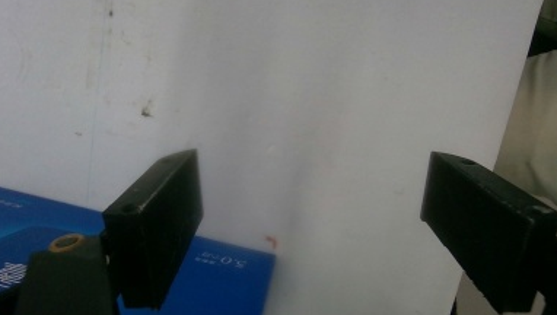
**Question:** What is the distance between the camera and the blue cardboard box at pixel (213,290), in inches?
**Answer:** 7.2

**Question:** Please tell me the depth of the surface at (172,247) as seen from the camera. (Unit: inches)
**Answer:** 3.3

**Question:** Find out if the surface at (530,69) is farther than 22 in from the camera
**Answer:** no

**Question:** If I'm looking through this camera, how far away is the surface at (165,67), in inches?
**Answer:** 9.1

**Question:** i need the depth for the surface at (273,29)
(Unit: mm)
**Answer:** 221

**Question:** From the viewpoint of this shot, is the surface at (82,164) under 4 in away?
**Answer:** no

